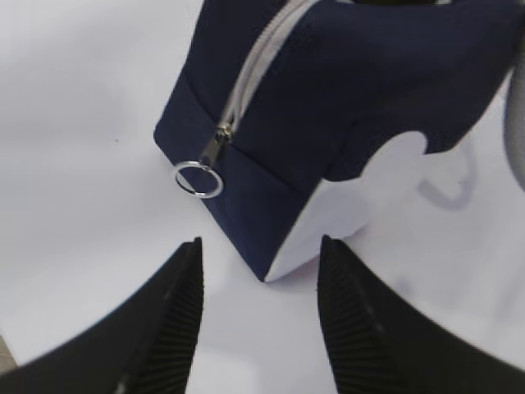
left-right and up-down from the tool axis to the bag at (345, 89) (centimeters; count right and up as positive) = 3.3, 4.2
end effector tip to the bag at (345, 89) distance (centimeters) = 7.4
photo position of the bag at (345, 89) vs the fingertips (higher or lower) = higher
